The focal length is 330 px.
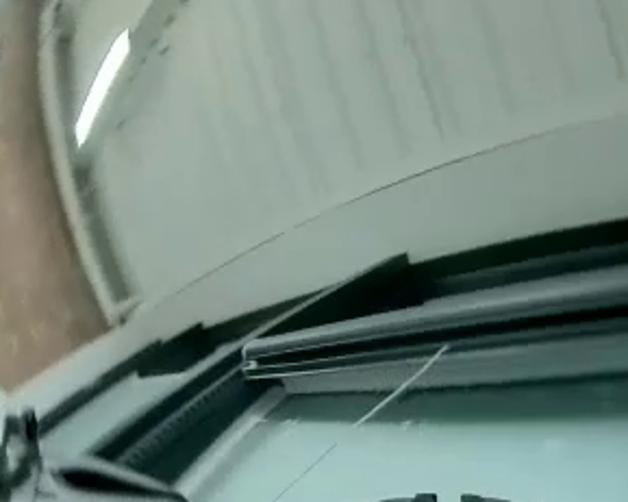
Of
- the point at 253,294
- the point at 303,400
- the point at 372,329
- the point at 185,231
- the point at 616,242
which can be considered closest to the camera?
the point at 372,329

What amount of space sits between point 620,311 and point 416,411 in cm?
26.1

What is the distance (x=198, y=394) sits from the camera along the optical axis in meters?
0.563

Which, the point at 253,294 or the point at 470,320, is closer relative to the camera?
the point at 470,320

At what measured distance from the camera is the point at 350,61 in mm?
1510

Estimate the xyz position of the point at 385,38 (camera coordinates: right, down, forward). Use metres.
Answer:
(0.241, -0.936, 1.377)

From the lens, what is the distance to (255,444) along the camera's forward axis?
18.63 inches

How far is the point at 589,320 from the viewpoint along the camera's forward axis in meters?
0.222

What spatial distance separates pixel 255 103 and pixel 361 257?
1175 mm

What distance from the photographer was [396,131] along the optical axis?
1428 mm

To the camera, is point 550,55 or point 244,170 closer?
point 550,55

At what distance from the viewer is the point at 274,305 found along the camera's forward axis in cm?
175.3

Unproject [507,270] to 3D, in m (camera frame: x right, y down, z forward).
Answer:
(0.573, 0.038, 0.880)

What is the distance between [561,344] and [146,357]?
224.0 cm

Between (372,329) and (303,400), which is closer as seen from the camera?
(372,329)

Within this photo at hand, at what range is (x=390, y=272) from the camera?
42.63 inches

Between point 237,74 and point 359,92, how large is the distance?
861 millimetres

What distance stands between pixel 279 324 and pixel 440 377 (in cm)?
44.0

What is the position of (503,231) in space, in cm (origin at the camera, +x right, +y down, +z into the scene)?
(57.5, -8.6, 92.6)

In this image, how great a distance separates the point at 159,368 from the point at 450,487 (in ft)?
6.993

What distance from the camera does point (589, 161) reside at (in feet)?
2.328

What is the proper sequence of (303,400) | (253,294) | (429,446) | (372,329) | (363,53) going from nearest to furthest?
(429,446) < (372,329) < (303,400) < (363,53) < (253,294)

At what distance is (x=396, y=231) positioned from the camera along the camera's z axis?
1.191 meters
